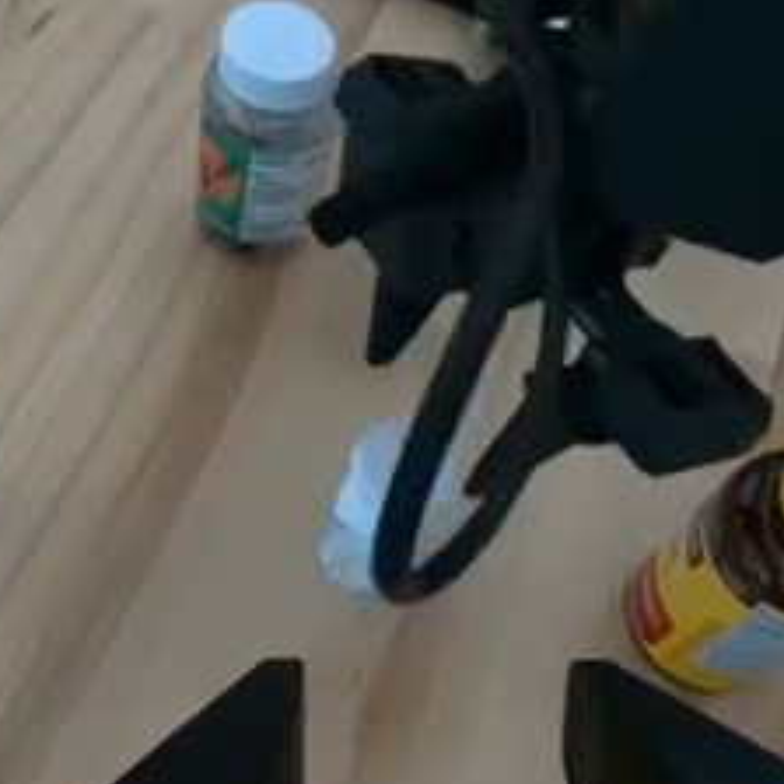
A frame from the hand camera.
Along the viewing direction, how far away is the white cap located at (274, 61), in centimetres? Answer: 48.8 cm
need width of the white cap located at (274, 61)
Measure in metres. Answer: 0.050 m
